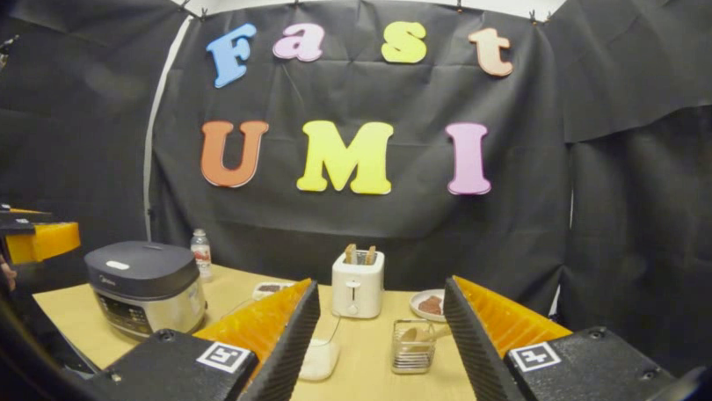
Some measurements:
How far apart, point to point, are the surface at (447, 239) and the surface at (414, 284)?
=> 23.6cm
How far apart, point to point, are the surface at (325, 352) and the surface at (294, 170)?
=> 78.9cm
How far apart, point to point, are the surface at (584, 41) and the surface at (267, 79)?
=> 139.3cm
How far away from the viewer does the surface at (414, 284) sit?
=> 104.5cm
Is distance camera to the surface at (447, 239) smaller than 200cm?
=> yes
